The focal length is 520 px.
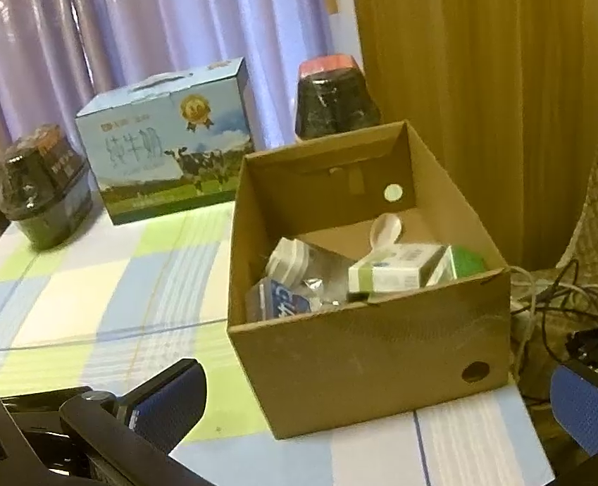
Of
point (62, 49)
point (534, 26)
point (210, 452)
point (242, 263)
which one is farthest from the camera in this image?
point (62, 49)

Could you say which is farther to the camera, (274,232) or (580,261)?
(580,261)

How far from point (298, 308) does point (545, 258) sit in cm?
91.0

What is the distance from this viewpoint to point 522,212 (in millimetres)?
1089

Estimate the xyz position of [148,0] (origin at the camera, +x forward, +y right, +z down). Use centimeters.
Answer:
(159.4, -52.9, -80.1)

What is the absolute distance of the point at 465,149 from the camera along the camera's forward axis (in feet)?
3.308

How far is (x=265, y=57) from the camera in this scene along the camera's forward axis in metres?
1.671

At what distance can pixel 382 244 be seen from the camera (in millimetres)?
660

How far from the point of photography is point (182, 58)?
170.5 centimetres

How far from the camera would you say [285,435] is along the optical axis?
17.55 inches

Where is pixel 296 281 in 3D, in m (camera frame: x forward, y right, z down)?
(0.522, -0.002, 0.038)

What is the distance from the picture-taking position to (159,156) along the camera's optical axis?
0.814 meters

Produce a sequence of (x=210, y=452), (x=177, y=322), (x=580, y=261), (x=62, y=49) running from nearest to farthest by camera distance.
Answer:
(x=210, y=452) → (x=177, y=322) → (x=580, y=261) → (x=62, y=49)

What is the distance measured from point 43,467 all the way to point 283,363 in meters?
0.339

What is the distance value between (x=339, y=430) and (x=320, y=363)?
0.274ft

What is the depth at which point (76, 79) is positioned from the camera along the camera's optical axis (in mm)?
1663

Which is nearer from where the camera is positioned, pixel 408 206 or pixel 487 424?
pixel 487 424

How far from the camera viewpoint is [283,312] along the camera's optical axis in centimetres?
44.2

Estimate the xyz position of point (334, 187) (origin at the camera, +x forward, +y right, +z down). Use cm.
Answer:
(68.9, 4.7, -7.3)

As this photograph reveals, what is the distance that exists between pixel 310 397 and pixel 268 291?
0.316 feet

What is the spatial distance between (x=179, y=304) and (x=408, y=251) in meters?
0.294

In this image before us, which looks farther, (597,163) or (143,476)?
(597,163)

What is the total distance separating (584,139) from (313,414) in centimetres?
90.5
